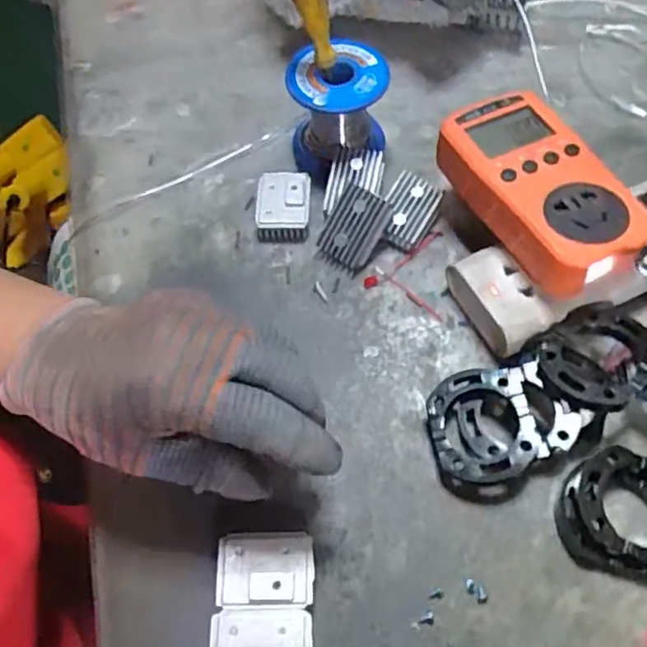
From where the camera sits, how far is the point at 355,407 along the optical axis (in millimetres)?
348

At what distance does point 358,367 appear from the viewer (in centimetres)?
36.0

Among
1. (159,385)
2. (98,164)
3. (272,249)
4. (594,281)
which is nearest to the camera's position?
(159,385)

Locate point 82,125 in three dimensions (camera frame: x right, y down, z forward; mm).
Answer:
(-174, -143, 457)

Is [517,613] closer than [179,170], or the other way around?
[517,613]

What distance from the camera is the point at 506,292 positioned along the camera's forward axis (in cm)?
34.8

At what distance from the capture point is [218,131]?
0.453m

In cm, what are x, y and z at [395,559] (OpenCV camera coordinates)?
(3.5, 11.5, 30.8)

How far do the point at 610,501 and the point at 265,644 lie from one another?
0.600 ft

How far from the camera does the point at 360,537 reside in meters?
0.313

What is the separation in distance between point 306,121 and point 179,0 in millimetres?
180

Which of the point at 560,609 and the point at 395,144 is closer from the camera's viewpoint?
the point at 560,609

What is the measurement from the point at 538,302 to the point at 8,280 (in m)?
0.273

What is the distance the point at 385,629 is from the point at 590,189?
0.246m

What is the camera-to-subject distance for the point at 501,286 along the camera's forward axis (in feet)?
1.152

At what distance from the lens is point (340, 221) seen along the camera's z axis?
15.20 inches

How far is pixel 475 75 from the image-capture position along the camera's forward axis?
47.3 cm

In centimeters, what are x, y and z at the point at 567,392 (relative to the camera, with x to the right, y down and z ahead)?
(12.2, 3.4, 31.4)

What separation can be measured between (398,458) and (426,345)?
7.0cm

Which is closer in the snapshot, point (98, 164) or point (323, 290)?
point (323, 290)

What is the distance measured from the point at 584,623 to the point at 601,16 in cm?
43.4

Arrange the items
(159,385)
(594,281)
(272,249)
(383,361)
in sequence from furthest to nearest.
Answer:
(272,249), (383,361), (594,281), (159,385)

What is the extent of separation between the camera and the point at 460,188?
1.242ft
